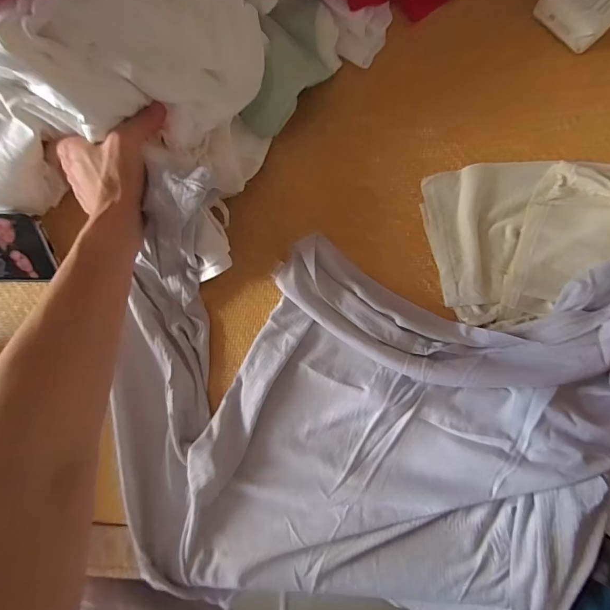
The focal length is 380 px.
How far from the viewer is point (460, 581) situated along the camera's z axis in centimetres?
34.4

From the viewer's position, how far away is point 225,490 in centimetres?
39.2

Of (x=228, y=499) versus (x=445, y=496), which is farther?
(x=228, y=499)

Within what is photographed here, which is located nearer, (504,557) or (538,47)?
(504,557)

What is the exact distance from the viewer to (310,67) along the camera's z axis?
39.2 centimetres

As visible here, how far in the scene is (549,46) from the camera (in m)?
0.380

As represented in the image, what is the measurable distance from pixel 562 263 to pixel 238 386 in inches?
13.61

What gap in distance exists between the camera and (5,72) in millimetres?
316

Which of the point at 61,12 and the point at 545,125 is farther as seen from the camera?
the point at 545,125

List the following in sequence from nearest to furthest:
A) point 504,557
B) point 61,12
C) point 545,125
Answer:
point 61,12 → point 504,557 → point 545,125

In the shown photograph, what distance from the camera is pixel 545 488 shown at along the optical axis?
317 mm

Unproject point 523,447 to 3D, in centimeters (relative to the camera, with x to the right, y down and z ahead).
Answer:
(20.6, 13.5, 32.7)

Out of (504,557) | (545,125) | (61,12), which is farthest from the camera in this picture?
(545,125)

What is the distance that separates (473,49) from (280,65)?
0.664 ft

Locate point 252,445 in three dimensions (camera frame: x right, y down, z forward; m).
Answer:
(-0.054, 0.150, 0.395)

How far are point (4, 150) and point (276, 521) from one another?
16.62 inches

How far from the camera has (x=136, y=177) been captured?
1.129 ft

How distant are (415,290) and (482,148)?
0.533 feet

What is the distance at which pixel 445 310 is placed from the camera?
373mm

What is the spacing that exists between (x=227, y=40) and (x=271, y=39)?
4.5 centimetres

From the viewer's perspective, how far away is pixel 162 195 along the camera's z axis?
1.127 feet

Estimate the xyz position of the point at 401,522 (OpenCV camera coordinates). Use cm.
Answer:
(9.7, 21.8, 35.3)

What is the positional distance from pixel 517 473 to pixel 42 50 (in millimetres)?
502
